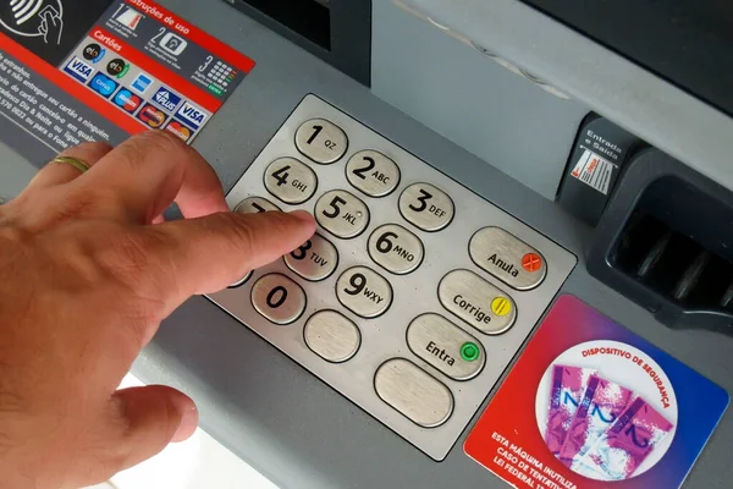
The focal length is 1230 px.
Q: Give me the width of the numeric keypad key near x=364, y=292, please.
A: 0.022 metres
Q: Width of the metal keypad panel near x=390, y=275 greater than 0.07 metres? Yes or no?
A: yes
